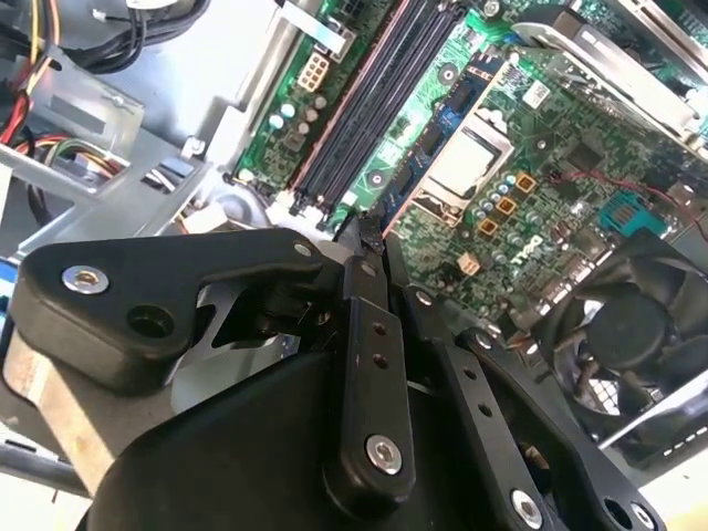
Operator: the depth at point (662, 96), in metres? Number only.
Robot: 0.20
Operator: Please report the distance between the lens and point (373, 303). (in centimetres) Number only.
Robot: 11
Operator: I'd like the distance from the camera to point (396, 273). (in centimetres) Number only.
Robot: 14
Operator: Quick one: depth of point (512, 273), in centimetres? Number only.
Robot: 33
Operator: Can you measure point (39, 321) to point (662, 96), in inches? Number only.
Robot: 10
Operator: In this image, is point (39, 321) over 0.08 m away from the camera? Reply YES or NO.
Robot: NO.
